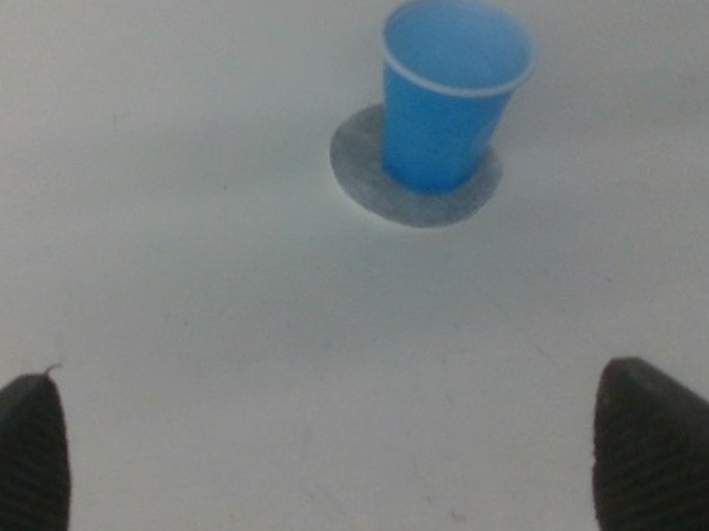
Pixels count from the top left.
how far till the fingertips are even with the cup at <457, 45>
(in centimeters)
32.4 centimeters
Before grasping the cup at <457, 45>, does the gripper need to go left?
No
